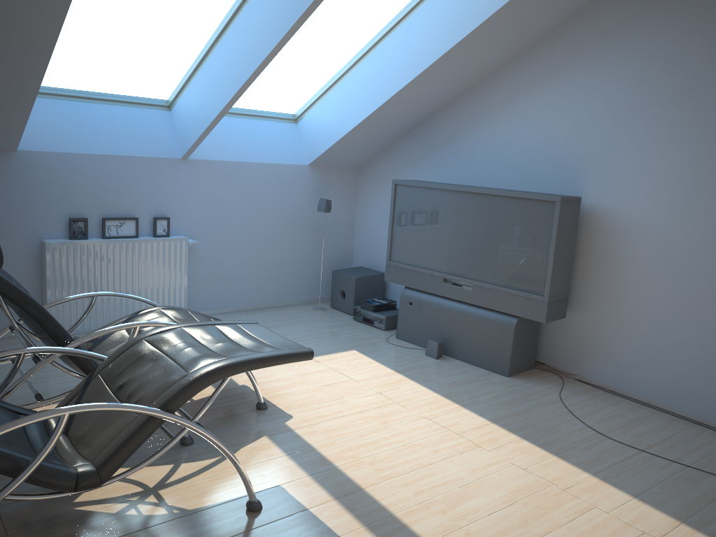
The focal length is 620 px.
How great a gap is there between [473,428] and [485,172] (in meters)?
2.52

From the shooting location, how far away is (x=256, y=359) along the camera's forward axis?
280cm

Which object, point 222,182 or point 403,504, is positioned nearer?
point 403,504

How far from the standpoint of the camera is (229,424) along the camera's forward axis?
3735mm

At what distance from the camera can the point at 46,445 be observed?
2234 millimetres

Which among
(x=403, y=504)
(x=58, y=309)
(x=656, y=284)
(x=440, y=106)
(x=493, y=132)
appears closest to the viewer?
(x=403, y=504)

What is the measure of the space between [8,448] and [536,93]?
4443mm

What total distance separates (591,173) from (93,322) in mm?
4246

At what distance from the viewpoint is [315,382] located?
4509mm

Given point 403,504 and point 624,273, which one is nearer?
point 403,504

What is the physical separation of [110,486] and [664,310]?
370 cm

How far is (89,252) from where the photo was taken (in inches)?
203

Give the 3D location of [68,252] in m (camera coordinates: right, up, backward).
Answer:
(-2.36, 0.13, -5.06)

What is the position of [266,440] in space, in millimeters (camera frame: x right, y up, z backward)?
(-523, -988, -3553)

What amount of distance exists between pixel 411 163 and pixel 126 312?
306 cm

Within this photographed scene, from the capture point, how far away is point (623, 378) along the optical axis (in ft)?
15.2

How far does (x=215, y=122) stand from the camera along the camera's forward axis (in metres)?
5.12

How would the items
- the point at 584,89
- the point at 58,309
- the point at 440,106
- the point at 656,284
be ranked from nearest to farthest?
the point at 656,284 → the point at 584,89 → the point at 58,309 → the point at 440,106

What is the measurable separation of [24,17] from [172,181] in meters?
2.27

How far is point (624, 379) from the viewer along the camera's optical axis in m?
4.63

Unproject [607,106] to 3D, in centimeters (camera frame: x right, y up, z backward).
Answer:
(185, 120, -460)

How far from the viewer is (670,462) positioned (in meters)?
3.63

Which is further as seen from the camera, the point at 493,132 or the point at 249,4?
the point at 493,132
